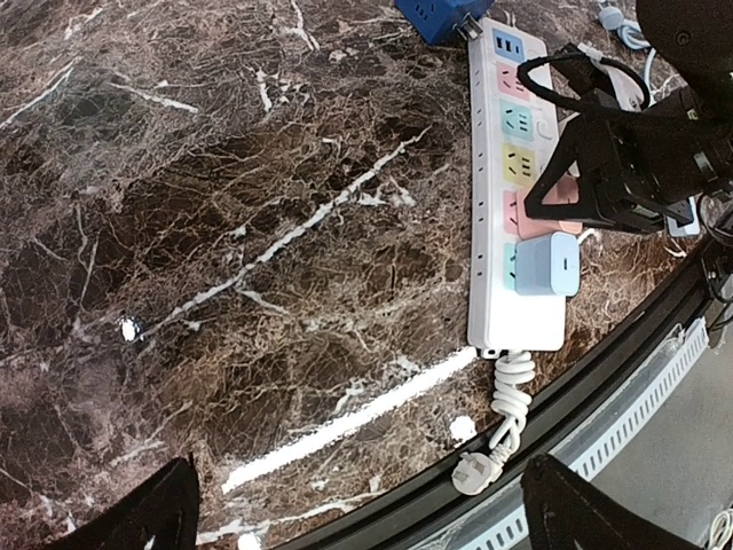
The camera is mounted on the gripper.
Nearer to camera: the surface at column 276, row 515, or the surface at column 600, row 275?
The nearer one is the surface at column 276, row 515.
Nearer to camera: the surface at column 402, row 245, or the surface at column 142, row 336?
The nearer one is the surface at column 142, row 336.
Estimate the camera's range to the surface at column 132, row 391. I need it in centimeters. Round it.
Estimated at 23 centimeters.
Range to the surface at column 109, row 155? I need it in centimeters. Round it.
24 centimeters, roughly.
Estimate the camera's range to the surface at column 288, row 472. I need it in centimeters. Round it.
The camera is 25 centimeters from the surface at column 288, row 472.
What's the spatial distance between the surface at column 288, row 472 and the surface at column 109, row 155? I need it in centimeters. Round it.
~27 centimeters
